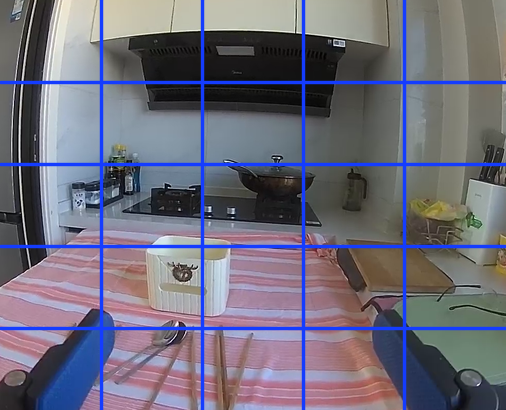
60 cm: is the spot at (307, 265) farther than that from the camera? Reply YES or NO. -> YES
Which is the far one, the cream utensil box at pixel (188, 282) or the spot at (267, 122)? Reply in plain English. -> Of the cream utensil box at pixel (188, 282) and the spot at (267, 122), the more distant from the viewpoint is the spot at (267, 122).
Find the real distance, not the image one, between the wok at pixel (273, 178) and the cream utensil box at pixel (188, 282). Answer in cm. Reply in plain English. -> The vector from the wok at pixel (273, 178) to the cream utensil box at pixel (188, 282) has a length of 67.1 cm.
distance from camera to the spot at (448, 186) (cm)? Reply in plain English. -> The depth of the spot at (448, 186) is 98.1 cm.
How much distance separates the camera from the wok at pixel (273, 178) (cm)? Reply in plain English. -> The picture puts the wok at pixel (273, 178) at a depth of 118.2 cm.
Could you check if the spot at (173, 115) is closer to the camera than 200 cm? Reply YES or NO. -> YES
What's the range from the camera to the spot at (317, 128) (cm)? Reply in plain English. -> The spot at (317, 128) sits 153.7 cm from the camera.
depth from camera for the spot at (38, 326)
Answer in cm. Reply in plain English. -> The estimated depth of the spot at (38, 326) from the camera is 47.4 cm.
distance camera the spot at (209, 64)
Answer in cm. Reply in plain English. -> The spot at (209, 64) sits 131.4 cm from the camera.
